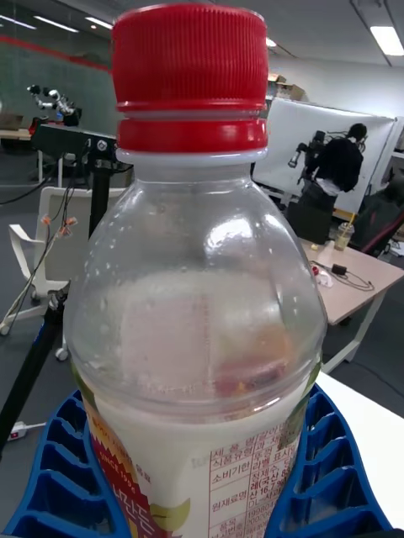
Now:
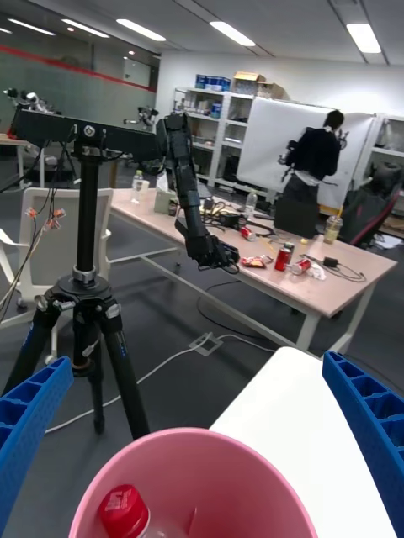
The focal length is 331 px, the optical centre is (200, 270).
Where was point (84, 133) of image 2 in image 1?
[97, 147]
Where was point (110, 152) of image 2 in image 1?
[121, 164]
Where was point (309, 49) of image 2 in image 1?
[331, 50]
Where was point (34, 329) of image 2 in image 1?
[45, 325]
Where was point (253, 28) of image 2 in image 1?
[275, 28]
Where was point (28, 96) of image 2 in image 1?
[50, 93]
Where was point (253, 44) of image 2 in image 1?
[274, 45]
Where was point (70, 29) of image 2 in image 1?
[93, 26]
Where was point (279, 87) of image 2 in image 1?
[298, 89]
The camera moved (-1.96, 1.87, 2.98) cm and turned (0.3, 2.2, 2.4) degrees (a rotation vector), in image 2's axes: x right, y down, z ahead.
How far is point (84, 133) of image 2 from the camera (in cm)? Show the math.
Same point in image 1: (97, 147)
Lens distortion: small
Without the rotation = (97, 147) rotated by (-0.3, -2.2, -2.4) degrees = (78, 152)
Parallax in y = 152 - 133 = 19 px
Pixels from centre = 152 - 270 = -118 px
Depth = (focal length · move down - pixels from centre · move ahead) / parallax = (331 · 1.87 - (-118) · 2.98) / 19 = (618.97 - (-351.64)) / 19 = 970.61 / 19 = 51.1 cm
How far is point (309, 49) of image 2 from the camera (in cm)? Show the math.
Same point in image 1: (331, 50)
Lens distortion: small
Without the rotation = (331, 50) rotated by (-0.3, -2.2, -2.4) degrees = (307, 51)
Parallax in x = 307 - 309 = -2 px, too small to triangulate
Depth ≈ 563.9 cm
